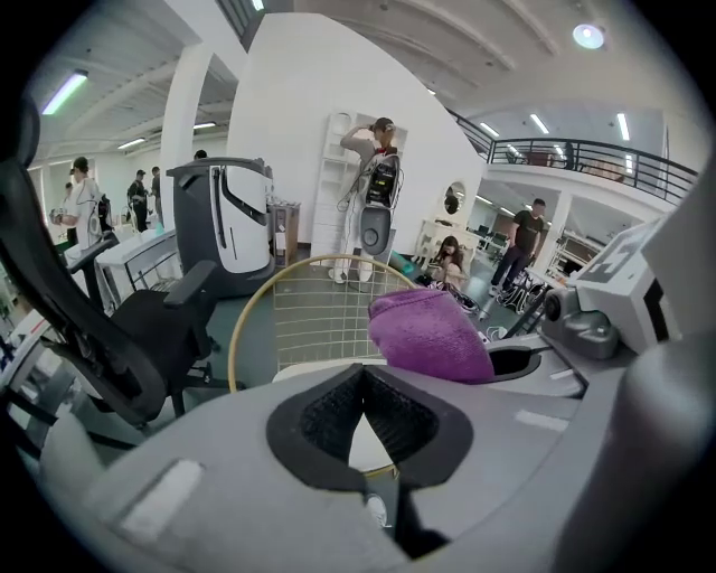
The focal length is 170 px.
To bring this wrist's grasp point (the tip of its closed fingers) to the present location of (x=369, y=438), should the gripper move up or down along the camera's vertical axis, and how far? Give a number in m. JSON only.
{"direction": "down", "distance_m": 0.304}

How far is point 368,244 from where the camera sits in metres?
1.487

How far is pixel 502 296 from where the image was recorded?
2076 millimetres

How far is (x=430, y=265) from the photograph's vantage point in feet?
8.352

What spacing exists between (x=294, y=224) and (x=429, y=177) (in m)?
2.014

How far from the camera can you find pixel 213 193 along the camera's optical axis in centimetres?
80.0

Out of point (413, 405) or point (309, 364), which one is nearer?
point (413, 405)

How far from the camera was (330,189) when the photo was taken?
1922 mm

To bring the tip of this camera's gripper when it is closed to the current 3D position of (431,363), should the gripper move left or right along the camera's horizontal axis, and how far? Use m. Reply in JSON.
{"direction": "right", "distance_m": 0.038}

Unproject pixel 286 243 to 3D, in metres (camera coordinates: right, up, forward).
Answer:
(-0.777, 0.417, 1.708)

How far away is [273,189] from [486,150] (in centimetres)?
573.3

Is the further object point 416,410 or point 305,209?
point 305,209

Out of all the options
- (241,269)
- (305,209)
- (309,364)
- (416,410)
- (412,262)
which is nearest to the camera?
(416,410)

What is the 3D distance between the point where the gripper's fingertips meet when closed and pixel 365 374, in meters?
0.012

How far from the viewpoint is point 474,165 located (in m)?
2.247

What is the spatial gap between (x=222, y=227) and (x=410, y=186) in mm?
2273

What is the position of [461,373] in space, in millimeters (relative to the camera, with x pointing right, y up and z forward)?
(63, -57, 88)

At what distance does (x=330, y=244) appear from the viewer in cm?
187.8

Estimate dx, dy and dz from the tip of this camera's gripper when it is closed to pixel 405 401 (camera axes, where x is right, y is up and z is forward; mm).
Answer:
(14, -3, -41)

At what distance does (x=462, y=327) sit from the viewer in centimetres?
10.5

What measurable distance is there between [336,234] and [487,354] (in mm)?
1869

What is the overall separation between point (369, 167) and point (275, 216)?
1.011 metres

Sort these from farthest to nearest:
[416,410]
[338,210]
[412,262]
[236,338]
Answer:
[412,262] > [338,210] > [236,338] > [416,410]

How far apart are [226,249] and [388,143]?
5.119 ft

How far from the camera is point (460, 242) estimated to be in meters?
2.407

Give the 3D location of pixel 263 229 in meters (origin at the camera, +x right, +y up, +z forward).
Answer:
(-0.742, 0.405, 1.175)

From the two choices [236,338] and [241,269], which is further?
[241,269]
